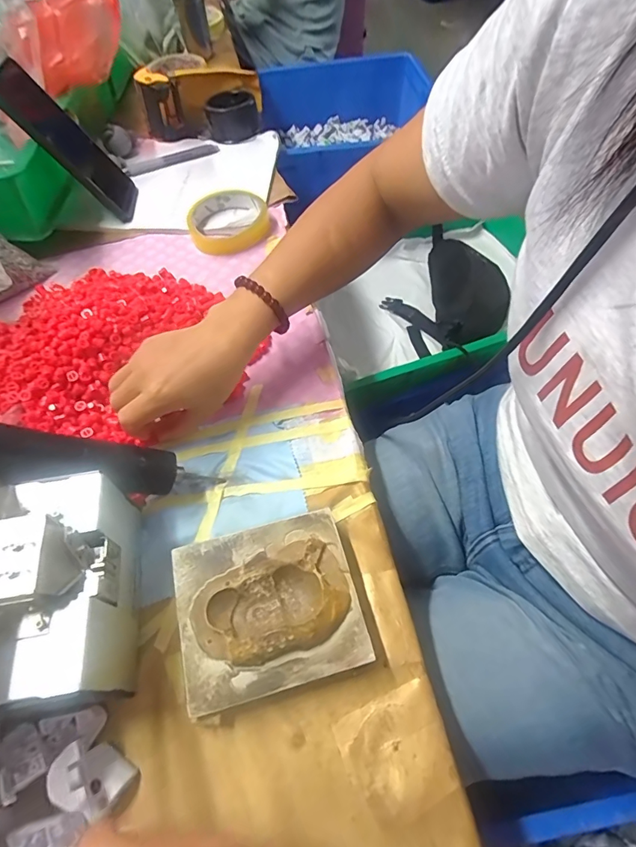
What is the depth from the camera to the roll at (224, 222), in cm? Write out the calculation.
Edge pixels: (187, 222), (271, 222)
Actual span across the view ~ 10.0 cm
Apparent span = 271 - 187 = 84 px
Focal length ~ 440 px
Distance = focal length * actual span / apparent span = 440 * 10.0 / 84 = 52.4 cm
